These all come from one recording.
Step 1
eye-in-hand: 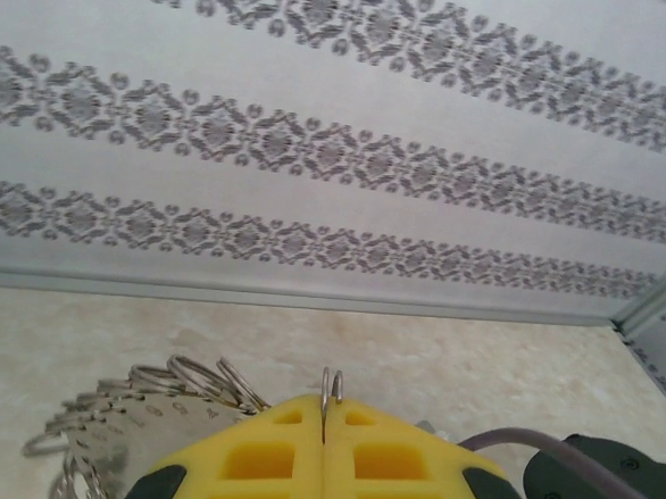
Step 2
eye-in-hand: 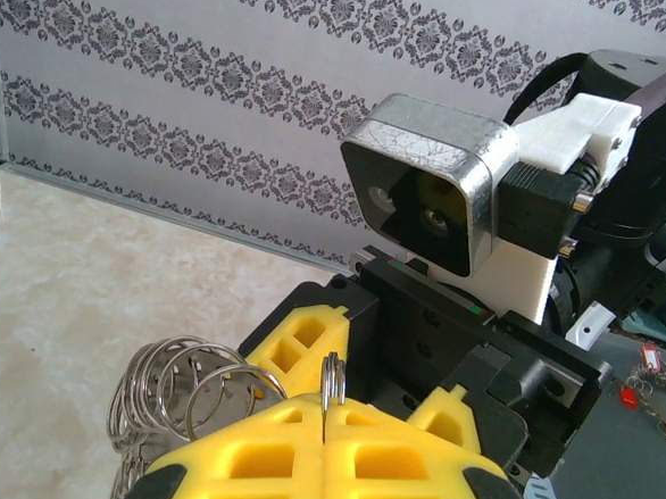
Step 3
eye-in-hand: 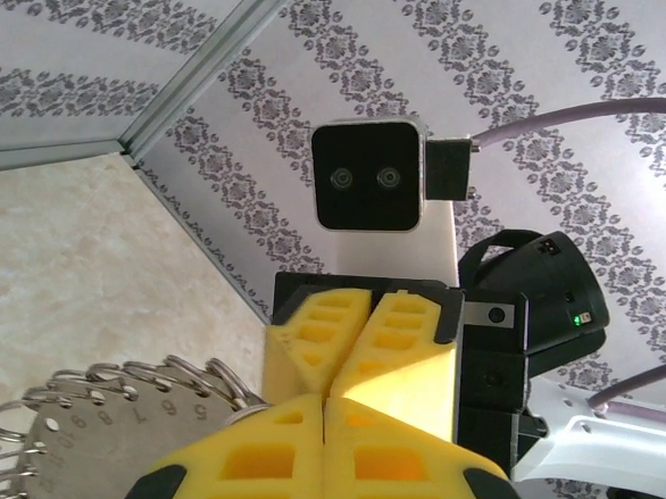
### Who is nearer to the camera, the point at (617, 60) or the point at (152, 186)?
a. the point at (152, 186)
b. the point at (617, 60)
b.

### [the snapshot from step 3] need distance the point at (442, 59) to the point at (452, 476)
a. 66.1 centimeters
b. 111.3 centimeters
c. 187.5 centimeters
a.

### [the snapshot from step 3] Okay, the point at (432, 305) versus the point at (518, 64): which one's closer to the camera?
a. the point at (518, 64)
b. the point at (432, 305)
b.

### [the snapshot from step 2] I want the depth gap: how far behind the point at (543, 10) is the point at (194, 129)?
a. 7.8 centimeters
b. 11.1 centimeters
b.

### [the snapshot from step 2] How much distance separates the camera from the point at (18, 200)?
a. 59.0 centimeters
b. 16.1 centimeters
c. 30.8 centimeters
a.

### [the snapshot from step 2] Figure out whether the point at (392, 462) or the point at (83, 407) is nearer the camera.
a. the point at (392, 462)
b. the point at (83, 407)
a.

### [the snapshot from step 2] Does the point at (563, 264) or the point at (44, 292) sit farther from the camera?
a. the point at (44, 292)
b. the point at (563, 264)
a.

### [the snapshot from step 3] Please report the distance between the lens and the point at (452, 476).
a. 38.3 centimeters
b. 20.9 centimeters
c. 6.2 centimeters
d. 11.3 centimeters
c.

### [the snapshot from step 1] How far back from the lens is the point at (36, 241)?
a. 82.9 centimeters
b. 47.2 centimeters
b.

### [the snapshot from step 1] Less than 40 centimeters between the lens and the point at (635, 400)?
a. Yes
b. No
b.

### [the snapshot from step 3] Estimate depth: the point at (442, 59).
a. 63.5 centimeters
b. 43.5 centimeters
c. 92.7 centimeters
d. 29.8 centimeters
a.

